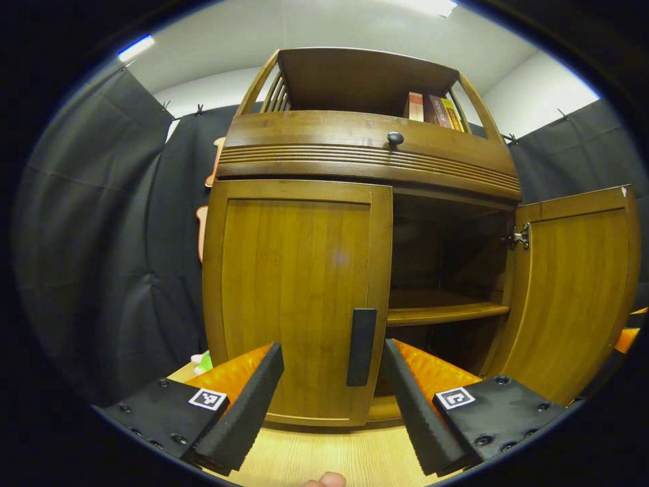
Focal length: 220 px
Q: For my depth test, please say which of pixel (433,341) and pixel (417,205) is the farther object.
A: Pixel (433,341) is further away.
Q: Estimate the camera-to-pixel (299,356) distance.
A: Close to 285 millimetres.
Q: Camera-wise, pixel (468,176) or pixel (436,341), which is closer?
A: Pretty sure it's pixel (468,176).
